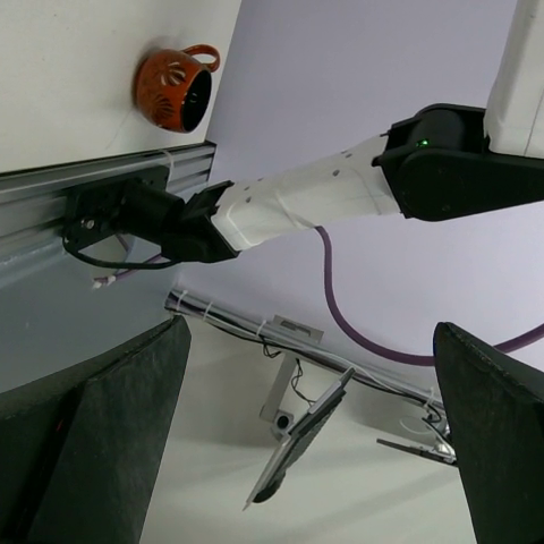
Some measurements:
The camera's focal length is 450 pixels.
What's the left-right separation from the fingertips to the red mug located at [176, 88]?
Estimate: 15.0 cm to the left.

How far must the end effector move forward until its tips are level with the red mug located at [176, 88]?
Close to 34.1 cm.

